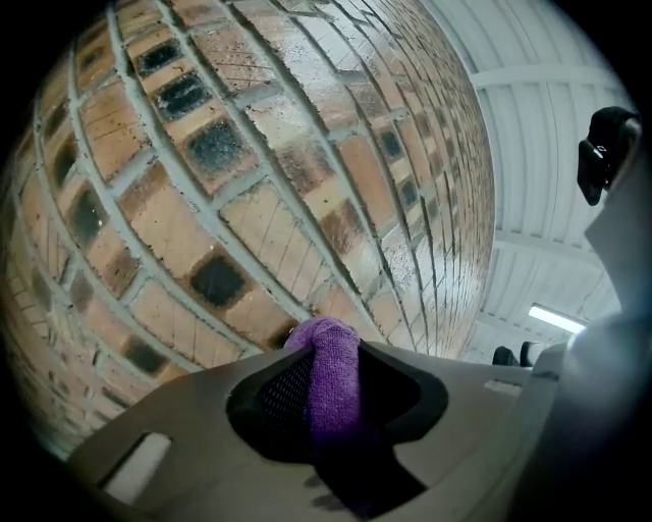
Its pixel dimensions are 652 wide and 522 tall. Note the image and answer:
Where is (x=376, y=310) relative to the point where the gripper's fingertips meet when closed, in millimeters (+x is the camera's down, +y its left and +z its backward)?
(21, -62, -113)

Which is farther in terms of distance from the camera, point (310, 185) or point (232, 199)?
point (310, 185)

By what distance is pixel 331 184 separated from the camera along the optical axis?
0.14m

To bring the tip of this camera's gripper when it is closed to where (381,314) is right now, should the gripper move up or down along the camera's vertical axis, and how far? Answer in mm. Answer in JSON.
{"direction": "down", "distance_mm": 32}

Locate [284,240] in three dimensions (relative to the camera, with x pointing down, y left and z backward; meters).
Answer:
(-0.019, 0.040, -0.130)

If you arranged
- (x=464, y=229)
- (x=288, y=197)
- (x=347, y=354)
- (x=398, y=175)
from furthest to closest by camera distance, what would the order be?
(x=464, y=229)
(x=398, y=175)
(x=288, y=197)
(x=347, y=354)

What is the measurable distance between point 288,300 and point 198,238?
3.78 inches

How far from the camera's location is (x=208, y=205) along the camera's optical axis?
0.305ft

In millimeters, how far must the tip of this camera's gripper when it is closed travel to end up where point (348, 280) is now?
77

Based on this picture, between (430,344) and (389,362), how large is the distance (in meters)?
0.59

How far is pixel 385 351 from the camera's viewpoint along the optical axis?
79mm

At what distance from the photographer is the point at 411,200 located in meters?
0.21

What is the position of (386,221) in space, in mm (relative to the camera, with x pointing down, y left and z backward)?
(-52, -73, -189)

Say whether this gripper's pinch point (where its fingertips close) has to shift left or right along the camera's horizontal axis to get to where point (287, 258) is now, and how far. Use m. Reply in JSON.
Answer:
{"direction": "left", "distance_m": 0.046}

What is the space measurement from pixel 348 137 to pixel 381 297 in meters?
0.21

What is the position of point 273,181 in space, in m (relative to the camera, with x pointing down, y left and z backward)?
(-0.065, 0.046, -0.113)

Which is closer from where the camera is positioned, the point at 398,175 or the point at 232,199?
the point at 232,199

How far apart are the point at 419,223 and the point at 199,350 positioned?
33.3cm

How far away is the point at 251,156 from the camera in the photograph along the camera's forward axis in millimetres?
99

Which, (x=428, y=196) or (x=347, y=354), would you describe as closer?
(x=347, y=354)

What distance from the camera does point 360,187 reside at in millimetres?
156

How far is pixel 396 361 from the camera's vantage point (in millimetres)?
65

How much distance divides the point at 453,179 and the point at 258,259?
43.6 centimetres

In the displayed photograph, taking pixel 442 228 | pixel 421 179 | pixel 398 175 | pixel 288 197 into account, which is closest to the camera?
pixel 288 197

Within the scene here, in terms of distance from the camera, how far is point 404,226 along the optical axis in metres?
0.21

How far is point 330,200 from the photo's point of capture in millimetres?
143

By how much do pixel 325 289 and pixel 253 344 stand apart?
0.10m
